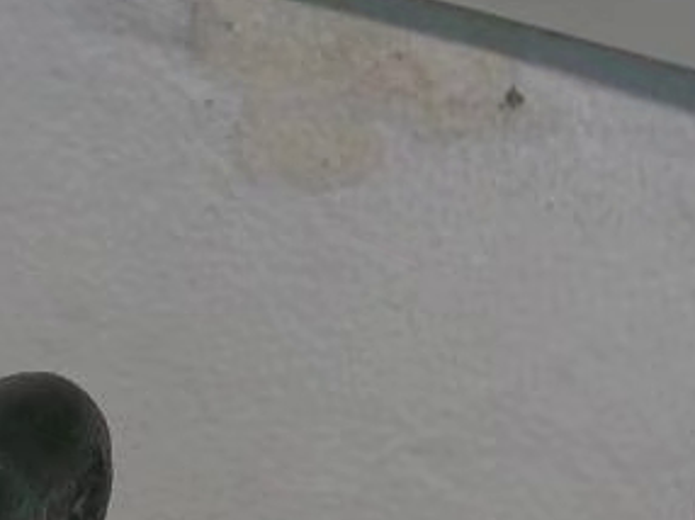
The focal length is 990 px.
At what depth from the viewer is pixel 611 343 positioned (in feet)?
0.940

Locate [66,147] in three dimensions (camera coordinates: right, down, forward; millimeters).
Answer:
(-71, -28, 255)

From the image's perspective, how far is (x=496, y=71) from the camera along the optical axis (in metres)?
0.248

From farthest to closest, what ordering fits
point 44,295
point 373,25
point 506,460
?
point 506,460
point 44,295
point 373,25

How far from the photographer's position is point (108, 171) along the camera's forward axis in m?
0.258

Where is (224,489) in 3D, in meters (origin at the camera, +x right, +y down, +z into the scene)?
(-0.039, 0.073, 0.309)

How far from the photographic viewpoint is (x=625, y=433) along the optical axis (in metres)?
0.302

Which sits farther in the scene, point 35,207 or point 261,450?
point 261,450

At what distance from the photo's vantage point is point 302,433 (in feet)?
0.980

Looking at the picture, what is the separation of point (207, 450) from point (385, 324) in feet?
0.230

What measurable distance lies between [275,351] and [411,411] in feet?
0.151

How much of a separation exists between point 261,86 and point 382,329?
3.05 inches

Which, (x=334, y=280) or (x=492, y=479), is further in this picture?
(x=492, y=479)

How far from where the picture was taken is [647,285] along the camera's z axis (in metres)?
0.277

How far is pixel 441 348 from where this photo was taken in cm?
28.6

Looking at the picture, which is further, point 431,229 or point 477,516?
point 477,516

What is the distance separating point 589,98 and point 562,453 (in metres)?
0.114

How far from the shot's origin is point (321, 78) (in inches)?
9.76

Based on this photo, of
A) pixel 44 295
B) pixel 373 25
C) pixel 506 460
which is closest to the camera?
pixel 373 25

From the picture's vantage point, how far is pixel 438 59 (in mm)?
246

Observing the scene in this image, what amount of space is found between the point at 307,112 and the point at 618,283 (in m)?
0.099

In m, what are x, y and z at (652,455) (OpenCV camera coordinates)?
(0.096, 0.062, 0.306)
